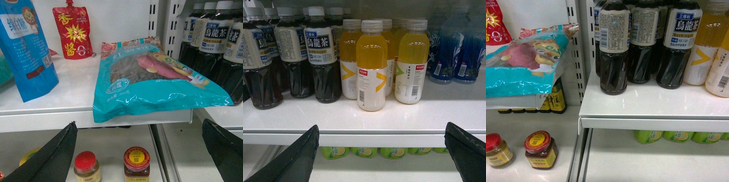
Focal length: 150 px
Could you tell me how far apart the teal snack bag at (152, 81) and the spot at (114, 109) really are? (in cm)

7.5 centimetres

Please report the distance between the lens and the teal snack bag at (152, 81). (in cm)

24.1 centimetres

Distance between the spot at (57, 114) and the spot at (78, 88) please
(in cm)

8.2 centimetres

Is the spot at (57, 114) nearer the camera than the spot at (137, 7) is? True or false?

true

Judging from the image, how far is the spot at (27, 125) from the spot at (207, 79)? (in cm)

31.8 centimetres

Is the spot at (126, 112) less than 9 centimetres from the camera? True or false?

false

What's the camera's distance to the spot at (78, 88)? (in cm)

31.5 centimetres

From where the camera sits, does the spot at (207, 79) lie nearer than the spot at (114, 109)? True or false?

false

